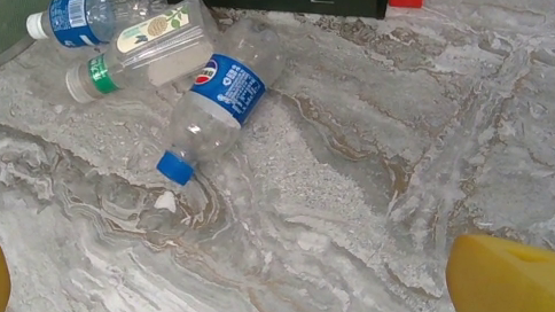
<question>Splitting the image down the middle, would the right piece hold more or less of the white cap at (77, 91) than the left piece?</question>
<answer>Less</answer>
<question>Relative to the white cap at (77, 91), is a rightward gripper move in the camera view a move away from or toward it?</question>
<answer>Away from</answer>
